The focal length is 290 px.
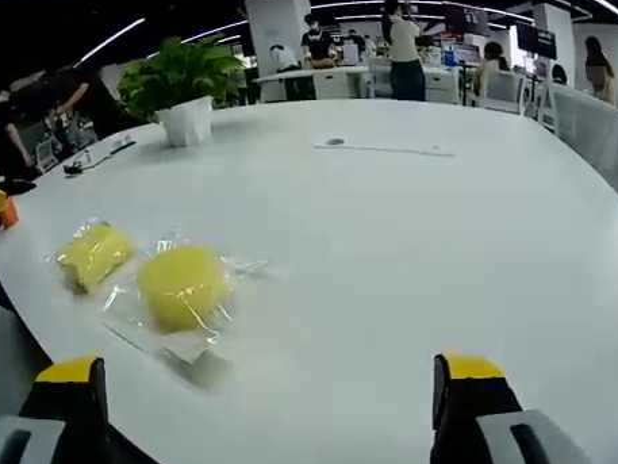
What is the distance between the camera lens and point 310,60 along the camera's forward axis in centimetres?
355.7

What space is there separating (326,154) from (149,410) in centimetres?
48.7

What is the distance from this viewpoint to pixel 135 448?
12.8cm

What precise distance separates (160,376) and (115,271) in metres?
0.183

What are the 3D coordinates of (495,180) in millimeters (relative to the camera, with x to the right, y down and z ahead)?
(312, -84, 393)

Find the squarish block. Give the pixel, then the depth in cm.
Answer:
(92, 254), 27.0 cm

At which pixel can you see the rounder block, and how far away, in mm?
(183, 284), 213 mm

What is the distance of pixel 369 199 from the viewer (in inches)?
14.72

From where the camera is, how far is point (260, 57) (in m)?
4.863

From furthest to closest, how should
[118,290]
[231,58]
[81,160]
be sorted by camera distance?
[81,160]
[231,58]
[118,290]

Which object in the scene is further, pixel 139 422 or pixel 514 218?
pixel 514 218

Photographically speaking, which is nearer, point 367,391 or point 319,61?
point 367,391

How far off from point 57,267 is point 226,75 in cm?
66.5

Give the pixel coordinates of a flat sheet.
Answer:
(382, 148)

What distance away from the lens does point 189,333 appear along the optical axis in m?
0.206

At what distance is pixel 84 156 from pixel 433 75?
9.849 ft

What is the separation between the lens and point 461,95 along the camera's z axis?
2.685 meters

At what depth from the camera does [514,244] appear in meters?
0.268

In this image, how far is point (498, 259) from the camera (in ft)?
0.836

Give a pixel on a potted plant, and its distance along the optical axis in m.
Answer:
(184, 107), 0.661 m

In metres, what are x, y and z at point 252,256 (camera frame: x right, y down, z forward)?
(-0.061, 0.026, 0.301)
